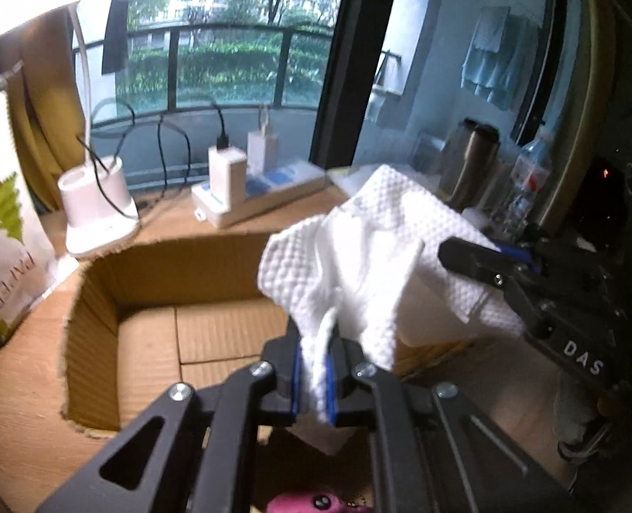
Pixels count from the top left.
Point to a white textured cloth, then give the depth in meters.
[372, 252], 0.132 metres

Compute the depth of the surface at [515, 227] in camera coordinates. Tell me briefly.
Somewhere near 0.383 metres.

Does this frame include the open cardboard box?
Yes.

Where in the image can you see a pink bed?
I don't see a pink bed.

